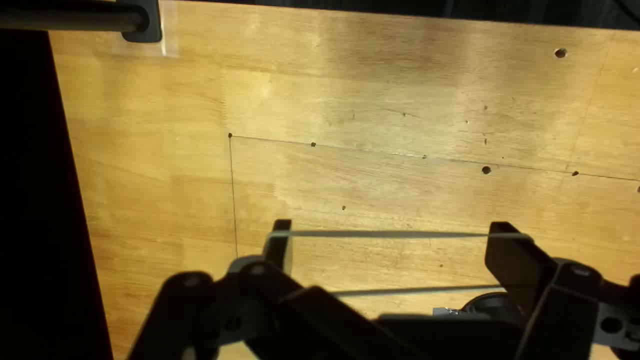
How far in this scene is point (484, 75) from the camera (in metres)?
0.367

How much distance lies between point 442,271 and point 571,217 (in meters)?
0.156

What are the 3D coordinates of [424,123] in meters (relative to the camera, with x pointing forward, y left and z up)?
(0.395, -0.110, 0.063)

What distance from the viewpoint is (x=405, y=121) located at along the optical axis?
39.7 centimetres

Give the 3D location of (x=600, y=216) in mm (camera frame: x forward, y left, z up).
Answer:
(403, -306, -38)

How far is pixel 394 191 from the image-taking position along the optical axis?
431 millimetres

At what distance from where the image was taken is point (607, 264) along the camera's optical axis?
424mm

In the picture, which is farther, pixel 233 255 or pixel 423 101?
pixel 233 255

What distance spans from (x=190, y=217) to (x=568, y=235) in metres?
0.464

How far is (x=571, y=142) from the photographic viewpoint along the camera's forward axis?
37.7cm

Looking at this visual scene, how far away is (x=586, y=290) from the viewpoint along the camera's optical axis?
0.345 feet

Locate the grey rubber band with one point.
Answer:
(385, 233)

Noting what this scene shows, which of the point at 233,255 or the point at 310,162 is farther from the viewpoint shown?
the point at 233,255

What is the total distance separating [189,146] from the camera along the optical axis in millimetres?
452

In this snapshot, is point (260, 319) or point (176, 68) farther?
point (176, 68)

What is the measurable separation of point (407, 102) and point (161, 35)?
27.6 cm

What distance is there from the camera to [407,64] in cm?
37.5

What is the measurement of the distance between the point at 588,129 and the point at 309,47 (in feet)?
0.968
